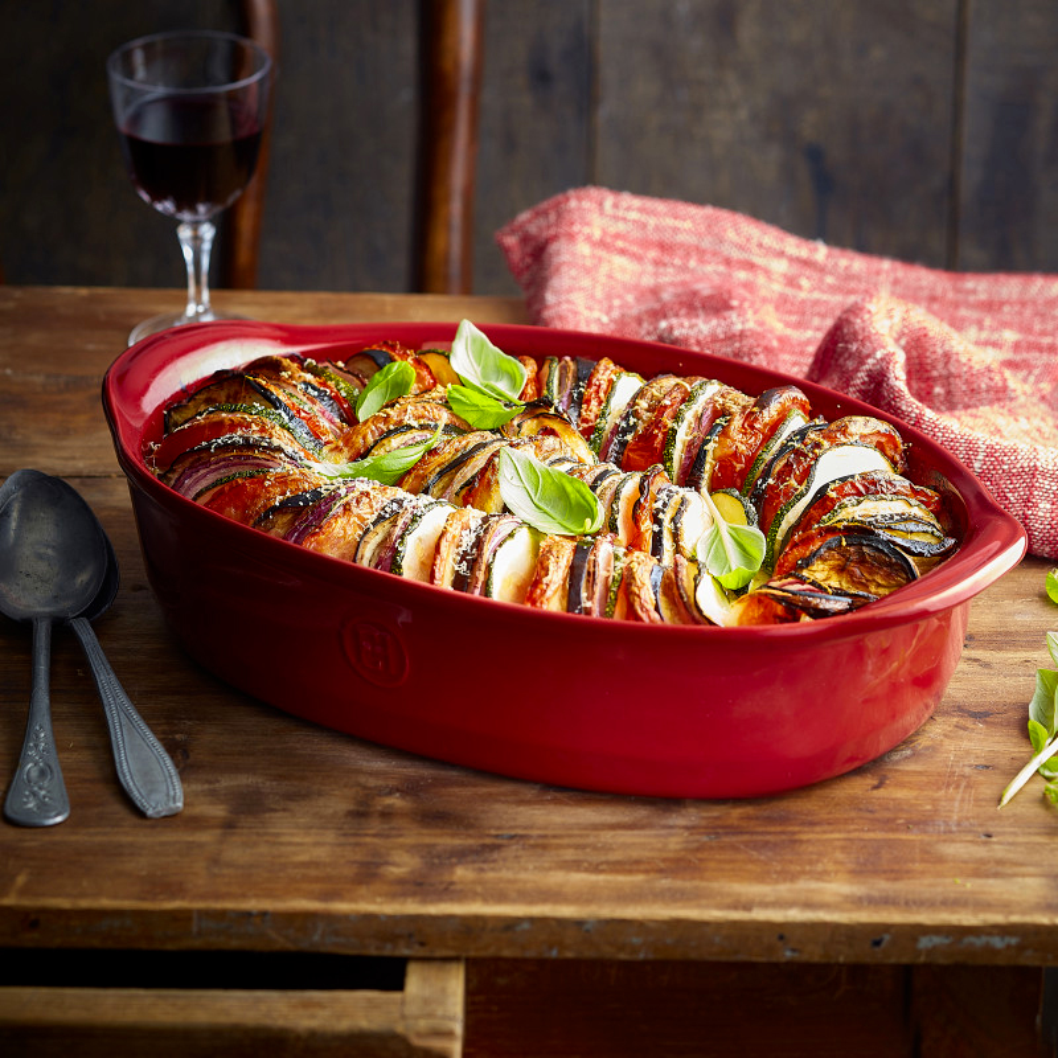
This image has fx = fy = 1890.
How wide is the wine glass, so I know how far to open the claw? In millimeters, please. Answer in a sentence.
My estimate is 82 millimetres.

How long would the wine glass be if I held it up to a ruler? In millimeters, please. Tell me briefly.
Approximately 173 millimetres.

